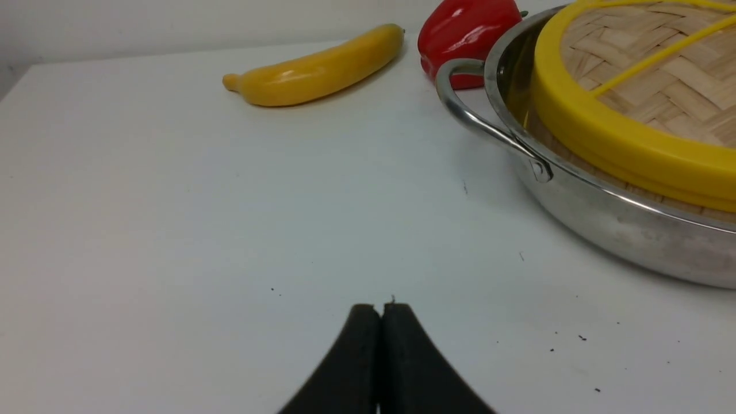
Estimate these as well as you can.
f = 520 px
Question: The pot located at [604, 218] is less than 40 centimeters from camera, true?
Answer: yes

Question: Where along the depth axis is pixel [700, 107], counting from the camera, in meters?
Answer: ~0.259 meters

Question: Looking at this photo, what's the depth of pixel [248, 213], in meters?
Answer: ~0.355 meters

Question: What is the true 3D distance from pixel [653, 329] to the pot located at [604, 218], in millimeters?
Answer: ~63 millimeters

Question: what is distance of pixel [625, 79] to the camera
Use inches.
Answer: ~11.2 inches

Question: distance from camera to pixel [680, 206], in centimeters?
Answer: ~25.3 centimeters

